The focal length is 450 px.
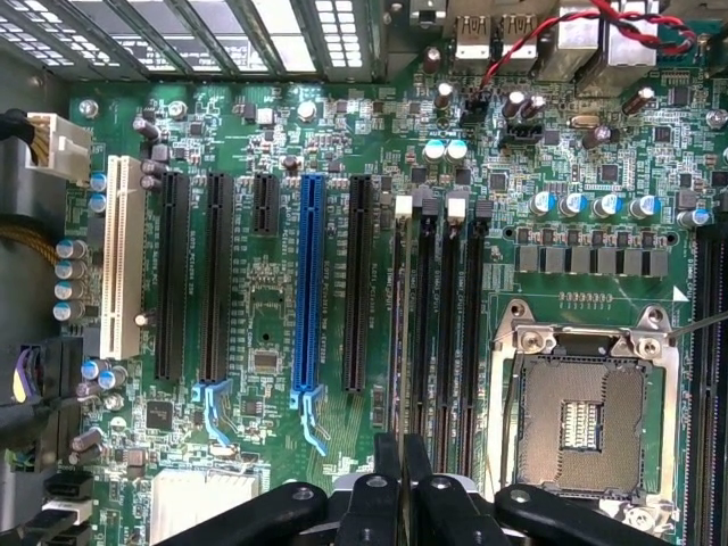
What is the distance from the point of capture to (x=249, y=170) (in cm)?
19.9

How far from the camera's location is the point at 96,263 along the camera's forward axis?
20.2 cm

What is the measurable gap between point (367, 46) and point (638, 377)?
17.2 centimetres

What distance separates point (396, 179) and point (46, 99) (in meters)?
0.160

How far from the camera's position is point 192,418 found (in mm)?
199

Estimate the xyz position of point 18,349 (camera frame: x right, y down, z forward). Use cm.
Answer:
(-14.6, 3.0, 18.8)

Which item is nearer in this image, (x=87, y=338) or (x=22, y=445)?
(x=22, y=445)

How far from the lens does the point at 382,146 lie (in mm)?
195

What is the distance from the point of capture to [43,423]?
153 millimetres

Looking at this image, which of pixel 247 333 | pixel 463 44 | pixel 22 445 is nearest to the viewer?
pixel 22 445

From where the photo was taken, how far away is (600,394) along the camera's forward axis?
0.611 ft

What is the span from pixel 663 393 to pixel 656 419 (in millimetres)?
11

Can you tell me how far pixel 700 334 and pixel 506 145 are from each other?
112mm

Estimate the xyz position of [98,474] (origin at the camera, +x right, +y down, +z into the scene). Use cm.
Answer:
(-12.1, 9.0, 20.2)

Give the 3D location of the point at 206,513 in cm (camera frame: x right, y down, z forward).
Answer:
(-6.8, 10.2, 19.2)

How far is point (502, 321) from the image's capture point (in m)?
0.190

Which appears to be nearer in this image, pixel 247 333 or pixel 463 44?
pixel 463 44

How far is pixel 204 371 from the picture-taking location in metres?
0.188

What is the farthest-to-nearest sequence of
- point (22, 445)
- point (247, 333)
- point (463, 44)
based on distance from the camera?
point (247, 333), point (463, 44), point (22, 445)

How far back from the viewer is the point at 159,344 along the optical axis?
19.2cm

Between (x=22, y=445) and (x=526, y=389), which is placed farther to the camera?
(x=526, y=389)

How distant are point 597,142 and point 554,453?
130 mm

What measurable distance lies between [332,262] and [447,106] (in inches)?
3.28
